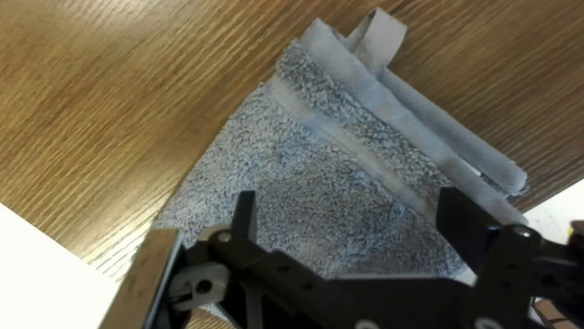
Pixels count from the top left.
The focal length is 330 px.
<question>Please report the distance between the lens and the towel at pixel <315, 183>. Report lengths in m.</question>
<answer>0.195 meters.</answer>
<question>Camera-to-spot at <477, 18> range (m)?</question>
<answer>0.169 meters.</answer>
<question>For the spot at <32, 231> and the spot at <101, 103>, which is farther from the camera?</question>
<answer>The spot at <32, 231>.</answer>
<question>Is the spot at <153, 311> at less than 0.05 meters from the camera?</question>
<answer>No.</answer>
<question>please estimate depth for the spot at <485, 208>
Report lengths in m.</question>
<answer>0.176 meters.</answer>
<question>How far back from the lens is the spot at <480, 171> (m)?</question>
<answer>0.181 meters.</answer>
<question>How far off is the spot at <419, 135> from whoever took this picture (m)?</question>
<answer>0.179 meters.</answer>
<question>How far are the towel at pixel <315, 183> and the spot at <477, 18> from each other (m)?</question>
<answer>0.119 meters.</answer>
